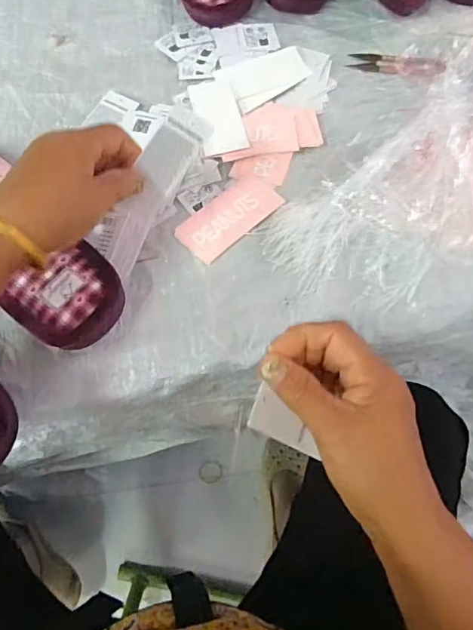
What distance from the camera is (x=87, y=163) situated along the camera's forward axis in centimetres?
31.9

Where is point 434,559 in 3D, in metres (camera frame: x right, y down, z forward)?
(0.108, 0.132, 0.294)

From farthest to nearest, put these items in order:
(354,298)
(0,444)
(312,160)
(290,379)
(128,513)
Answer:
(128,513), (312,160), (354,298), (0,444), (290,379)

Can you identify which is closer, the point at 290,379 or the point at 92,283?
the point at 290,379

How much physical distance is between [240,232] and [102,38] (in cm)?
29.0

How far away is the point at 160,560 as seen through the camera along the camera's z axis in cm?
84.0

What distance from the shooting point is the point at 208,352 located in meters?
0.41

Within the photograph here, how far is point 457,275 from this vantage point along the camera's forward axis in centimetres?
42.6

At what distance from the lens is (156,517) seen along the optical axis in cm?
86.2

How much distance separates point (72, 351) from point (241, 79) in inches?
12.65

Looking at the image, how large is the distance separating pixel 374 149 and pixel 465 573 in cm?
32.6

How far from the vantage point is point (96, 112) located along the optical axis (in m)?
0.48

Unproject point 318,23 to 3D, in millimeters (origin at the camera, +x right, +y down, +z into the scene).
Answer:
(92, -325, 524)

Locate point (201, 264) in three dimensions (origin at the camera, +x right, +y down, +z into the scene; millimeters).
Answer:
(-32, -46, 435)

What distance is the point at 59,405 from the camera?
401 millimetres

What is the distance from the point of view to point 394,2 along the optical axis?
0.50 meters

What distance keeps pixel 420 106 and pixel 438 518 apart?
348 millimetres

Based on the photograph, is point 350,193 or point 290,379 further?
point 350,193

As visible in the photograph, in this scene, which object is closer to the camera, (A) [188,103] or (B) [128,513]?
(A) [188,103]

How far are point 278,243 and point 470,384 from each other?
0.35m

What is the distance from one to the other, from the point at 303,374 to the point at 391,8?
442mm

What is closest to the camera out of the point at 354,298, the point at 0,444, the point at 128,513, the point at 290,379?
the point at 290,379

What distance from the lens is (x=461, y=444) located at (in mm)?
497
